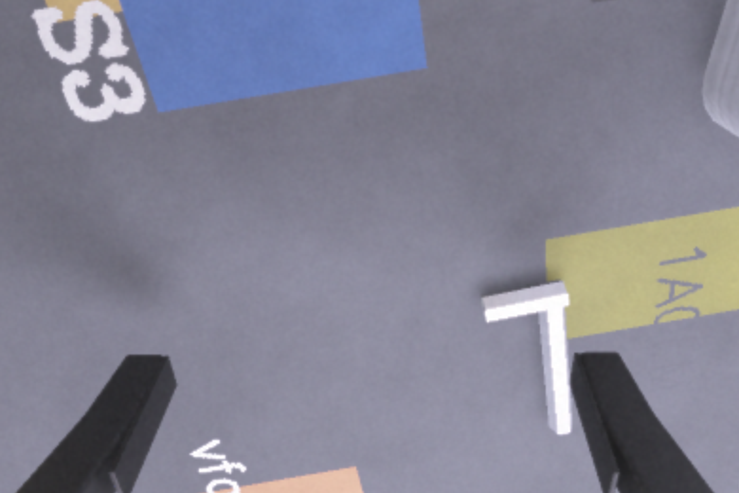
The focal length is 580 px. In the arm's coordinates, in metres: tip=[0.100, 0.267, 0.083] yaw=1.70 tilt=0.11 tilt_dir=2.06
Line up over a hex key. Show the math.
Hex key: at (550, 338)
Going straight down, the gripper lands at: (366, 301)
Error right in the image ≈ 0.051 m
Error up in the image ≈ -0.013 m
Image right, in the arm's axes = (cos(yaw), sin(yaw)) = (cos(1.70), sin(1.70)) = (-0.129, 0.992)
Image up, in the arm's axes = (-sin(yaw), cos(yaw)) = (-0.992, -0.129)
Move = error right × image right + error up × image up = 0.051 × (-0.129, 0.992) + (-0.013) × (-0.992, -0.129) = (0.006, 0.052) m
New position = tip + move = (0.100, 0.267) + (0.006, 0.052) = (0.106, 0.319) m
Length of the move = √(0.006² + 0.052²) = 0.052 m
Lined up already (within 0.02 m)? 0.052 ≥ 0.02, so no
